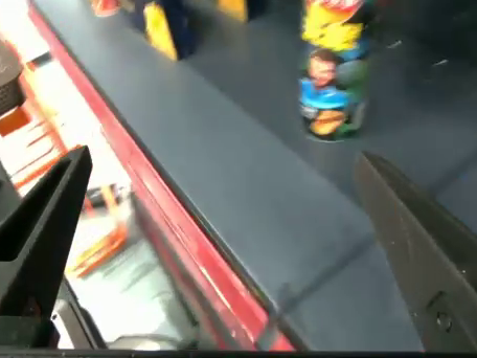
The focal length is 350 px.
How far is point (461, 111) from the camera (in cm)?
35.6
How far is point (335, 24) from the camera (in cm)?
28.9
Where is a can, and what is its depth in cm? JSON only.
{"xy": [338, 0], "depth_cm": 27.8}
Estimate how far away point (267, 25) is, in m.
0.515
